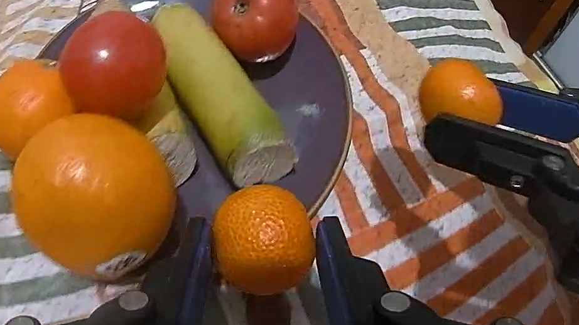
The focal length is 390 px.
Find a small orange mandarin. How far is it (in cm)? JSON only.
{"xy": [264, 239], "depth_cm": 11.1}
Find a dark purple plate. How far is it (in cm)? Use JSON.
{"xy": [305, 86], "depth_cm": 21.4}
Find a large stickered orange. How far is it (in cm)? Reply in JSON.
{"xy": [93, 191], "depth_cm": 11.8}
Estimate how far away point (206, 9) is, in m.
0.24
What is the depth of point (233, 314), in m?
0.15
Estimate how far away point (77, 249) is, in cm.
12.0
